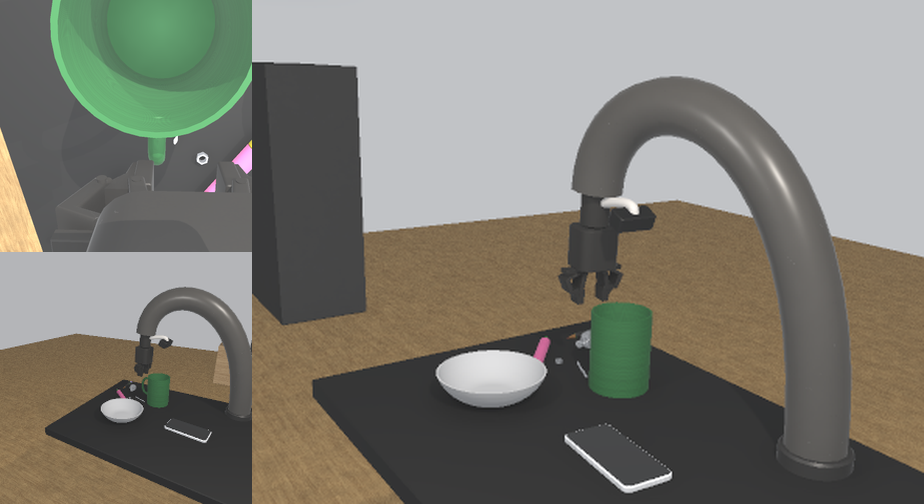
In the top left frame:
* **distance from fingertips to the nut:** 12.5 centimeters
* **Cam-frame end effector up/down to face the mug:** Up
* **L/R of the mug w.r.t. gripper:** Left
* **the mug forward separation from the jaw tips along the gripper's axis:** 10.7 centimeters
